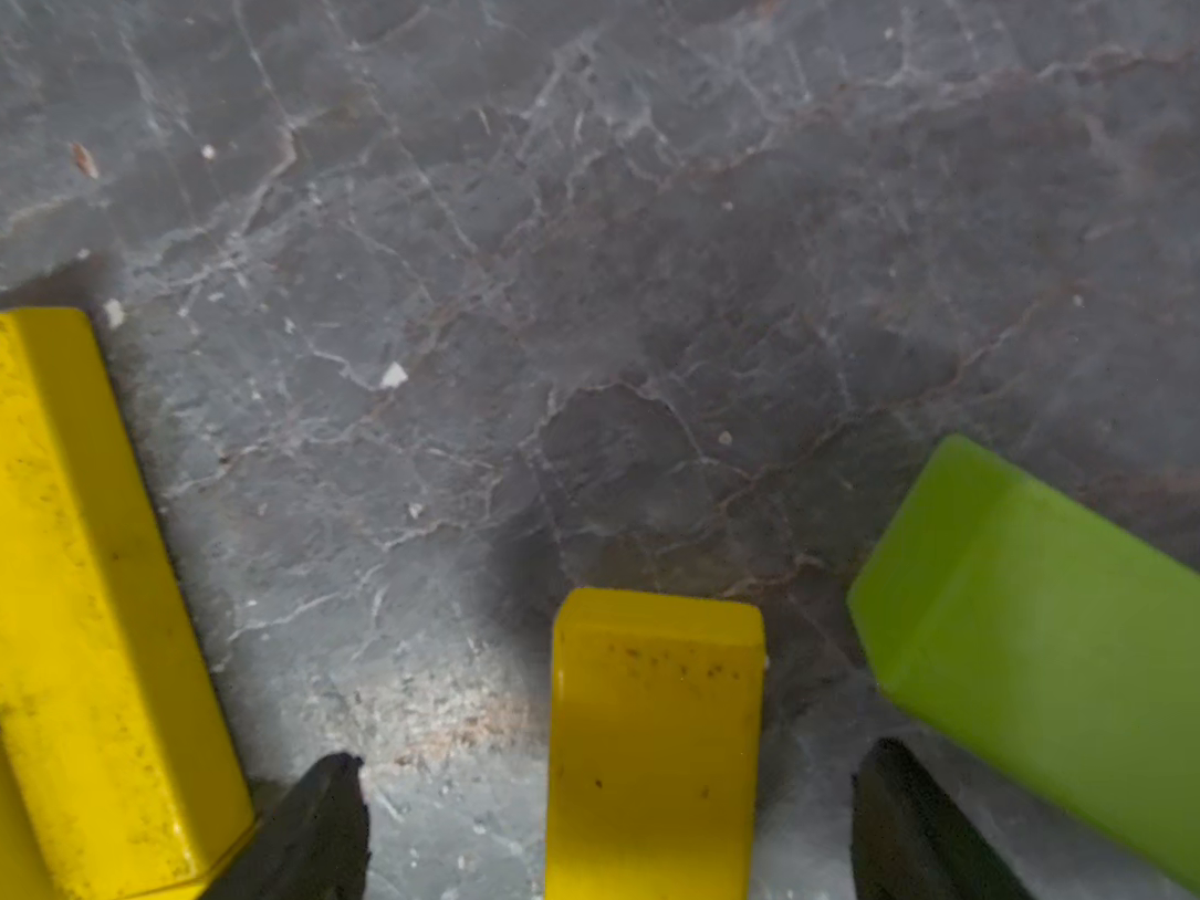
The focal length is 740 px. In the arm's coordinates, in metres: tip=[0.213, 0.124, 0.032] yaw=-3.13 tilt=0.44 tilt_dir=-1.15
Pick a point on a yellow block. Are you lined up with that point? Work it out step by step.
Yellow block: pixel (658, 665)
Going straight down, the gripper lands at: (619, 762)
Gap right in the image ≈ 0.005 m
Gap up in the image ≈ 0.014 m
Image right, in the arm's axes = (cos(yaw), sin(yaw)) = (cos(-3.13), sin(-3.13)) = (-1.000, -0.012)
Image up, in the arm's axes = (-sin(yaw), cos(yaw)) = (0.012, -1.000)
Move = gap right * image right + gap up * image up = 0.005 * (-1.000, -0.012) + 0.014 * (0.012, -1.000) = (-0.005, -0.014) m
Target = tip + move = (0.213, 0.124) + (-0.005, -0.014) = (0.208, 0.110) m
Length of the move = sqrt((-0.005)^2 + (-0.014)^2) = 0.015 m
Lined up (within 0.02 m)? 0.015 < 0.02, so yes
